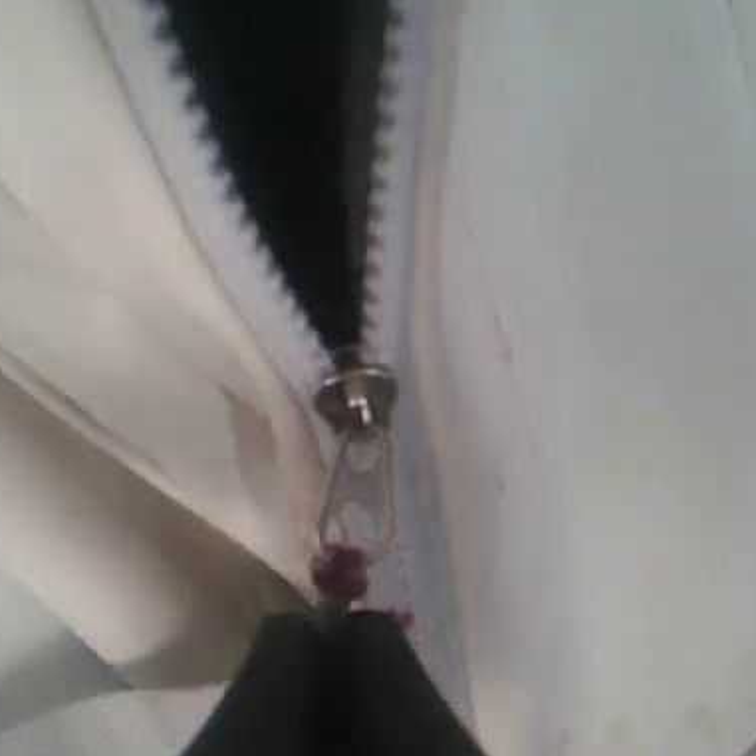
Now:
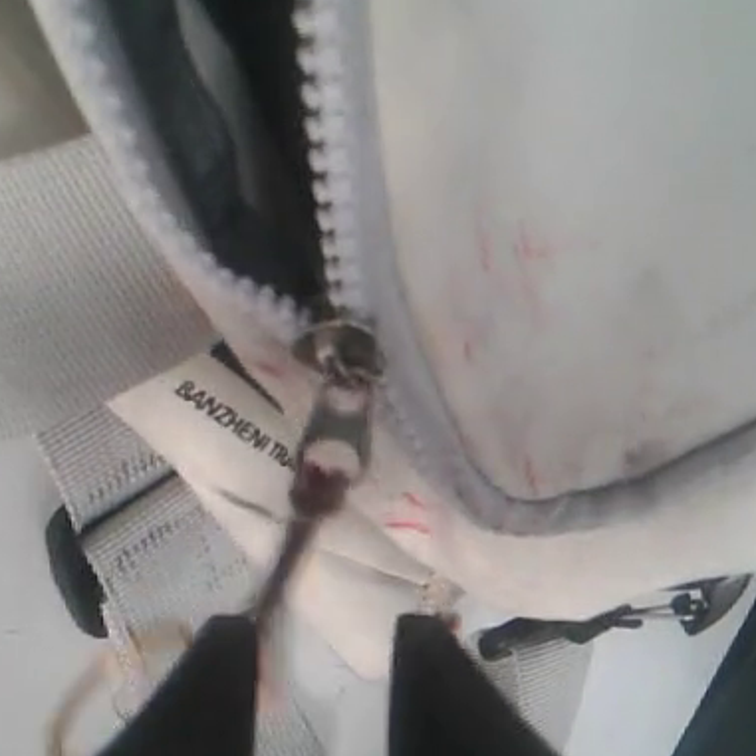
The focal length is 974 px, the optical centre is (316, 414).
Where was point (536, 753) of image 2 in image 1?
on the gripper
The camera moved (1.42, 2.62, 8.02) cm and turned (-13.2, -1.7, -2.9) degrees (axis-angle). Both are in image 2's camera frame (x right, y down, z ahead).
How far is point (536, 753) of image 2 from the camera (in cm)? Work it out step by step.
Same point in image 1: it moves with the camera, so can't triangulate
Estimated depth ≈ 9.2 cm
